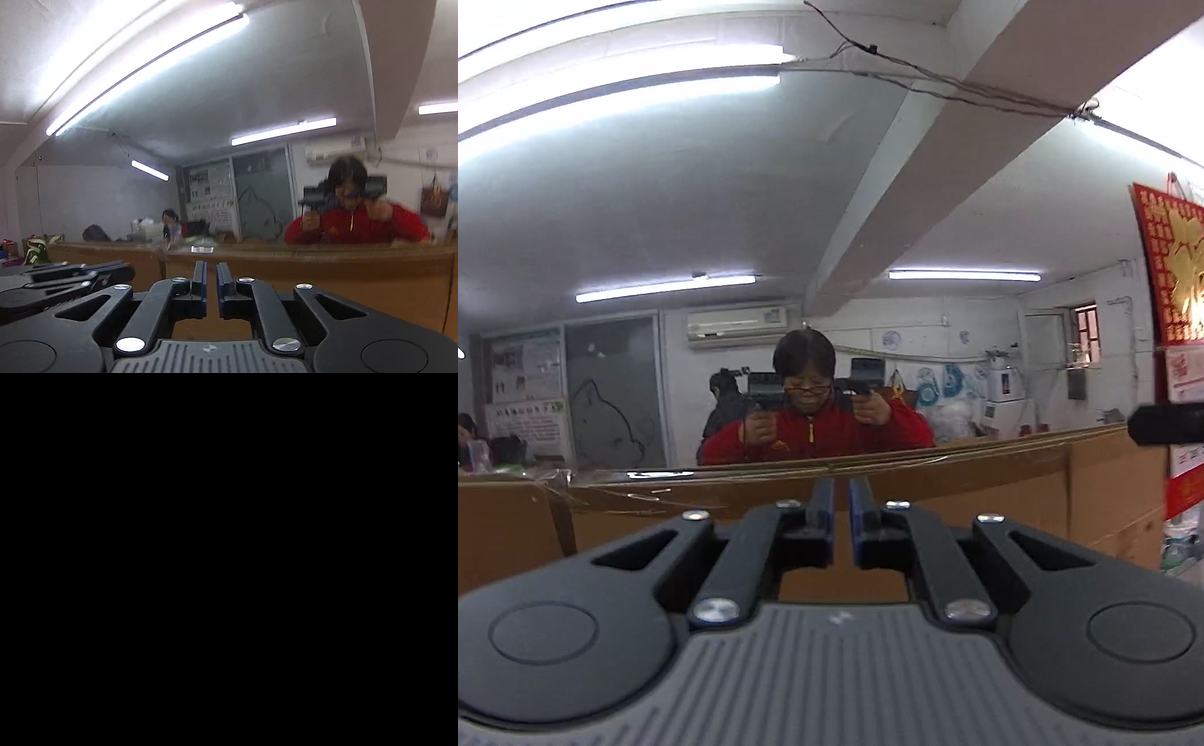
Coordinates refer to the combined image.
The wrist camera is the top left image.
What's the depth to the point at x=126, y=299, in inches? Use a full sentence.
The point at x=126, y=299 is at a depth of 3.0 inches.
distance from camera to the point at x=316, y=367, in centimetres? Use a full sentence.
From the viewpoint of this photo, the point at x=316, y=367 is 4.6 centimetres away.
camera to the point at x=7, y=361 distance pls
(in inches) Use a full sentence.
The distance between the lens and the point at x=7, y=361 is 1.3 inches.
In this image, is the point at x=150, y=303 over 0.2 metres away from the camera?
No
